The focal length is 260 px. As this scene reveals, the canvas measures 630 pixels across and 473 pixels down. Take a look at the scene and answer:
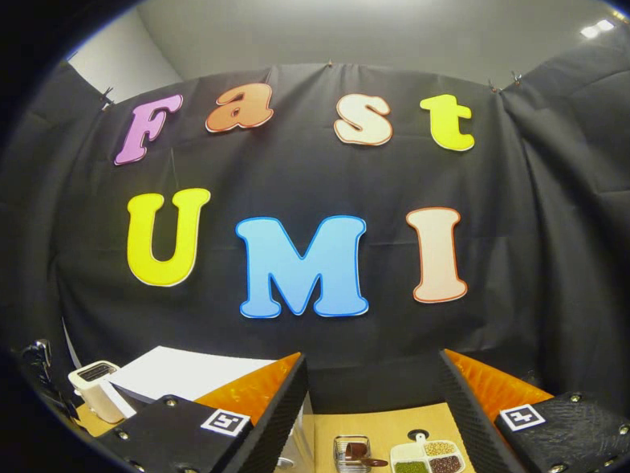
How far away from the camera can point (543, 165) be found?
0.521 meters

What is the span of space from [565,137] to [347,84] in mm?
728

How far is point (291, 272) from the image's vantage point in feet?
2.185

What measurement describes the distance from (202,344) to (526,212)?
1053mm

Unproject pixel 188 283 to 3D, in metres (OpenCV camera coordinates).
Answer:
(-0.360, 0.137, 0.641)

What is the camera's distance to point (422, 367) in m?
0.584

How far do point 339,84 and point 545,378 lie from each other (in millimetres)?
1262

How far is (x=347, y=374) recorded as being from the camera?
1.967 feet

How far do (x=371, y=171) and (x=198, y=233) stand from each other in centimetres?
51.7

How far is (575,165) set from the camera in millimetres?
394

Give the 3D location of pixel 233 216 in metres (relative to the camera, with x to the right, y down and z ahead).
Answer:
(-0.227, -0.063, 0.679)

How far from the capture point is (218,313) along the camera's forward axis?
644mm

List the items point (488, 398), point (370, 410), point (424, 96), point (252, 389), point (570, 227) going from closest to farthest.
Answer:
point (488, 398), point (252, 389), point (570, 227), point (370, 410), point (424, 96)

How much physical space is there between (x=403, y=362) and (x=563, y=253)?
22.75 inches

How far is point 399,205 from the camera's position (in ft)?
2.204

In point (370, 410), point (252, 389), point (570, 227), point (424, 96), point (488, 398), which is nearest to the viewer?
point (488, 398)

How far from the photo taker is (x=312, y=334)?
635 millimetres

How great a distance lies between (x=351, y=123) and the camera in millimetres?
705

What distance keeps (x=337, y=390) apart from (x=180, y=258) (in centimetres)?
58.9

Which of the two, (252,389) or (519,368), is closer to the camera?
(252,389)

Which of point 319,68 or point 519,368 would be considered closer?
point 519,368

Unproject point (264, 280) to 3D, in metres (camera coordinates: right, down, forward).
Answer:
(-0.137, 0.130, 0.665)
